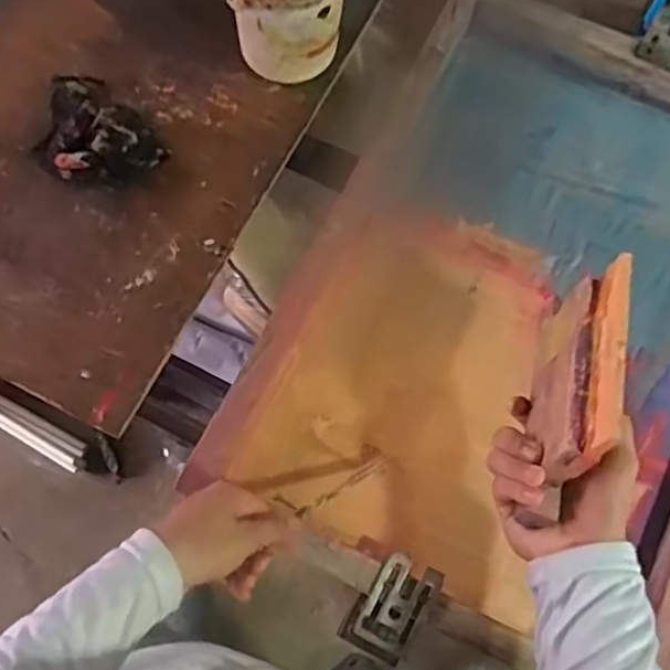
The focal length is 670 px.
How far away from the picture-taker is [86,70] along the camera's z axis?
793mm

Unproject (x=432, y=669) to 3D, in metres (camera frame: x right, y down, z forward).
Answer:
(0.223, 0.764, 1.447)

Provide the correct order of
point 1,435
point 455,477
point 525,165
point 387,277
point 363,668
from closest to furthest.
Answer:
point 455,477
point 387,277
point 525,165
point 363,668
point 1,435

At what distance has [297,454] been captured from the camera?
64.3 cm

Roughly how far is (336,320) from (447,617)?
11.80 inches

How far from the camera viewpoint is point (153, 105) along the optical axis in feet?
2.552

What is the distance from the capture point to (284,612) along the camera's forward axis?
4.530 ft

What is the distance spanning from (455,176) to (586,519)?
16.38 inches

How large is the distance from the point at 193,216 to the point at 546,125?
40.1cm

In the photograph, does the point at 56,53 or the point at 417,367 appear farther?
the point at 56,53

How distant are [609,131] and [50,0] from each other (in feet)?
2.166

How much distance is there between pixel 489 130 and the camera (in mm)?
777

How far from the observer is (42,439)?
1433mm

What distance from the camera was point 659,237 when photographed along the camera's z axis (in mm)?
739

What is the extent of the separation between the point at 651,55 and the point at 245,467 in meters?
0.636

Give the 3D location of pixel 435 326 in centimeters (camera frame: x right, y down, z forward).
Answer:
(9.9, -0.6, 68.1)

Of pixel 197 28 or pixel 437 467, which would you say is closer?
pixel 437 467

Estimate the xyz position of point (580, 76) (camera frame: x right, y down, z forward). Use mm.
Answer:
(272, -282, 811)

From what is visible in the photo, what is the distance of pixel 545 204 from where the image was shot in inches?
29.85

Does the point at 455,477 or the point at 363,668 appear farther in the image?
the point at 363,668

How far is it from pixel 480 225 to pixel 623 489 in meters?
0.354

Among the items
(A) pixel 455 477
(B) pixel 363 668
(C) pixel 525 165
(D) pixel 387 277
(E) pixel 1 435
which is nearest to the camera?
(A) pixel 455 477

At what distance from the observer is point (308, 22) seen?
28.69 inches
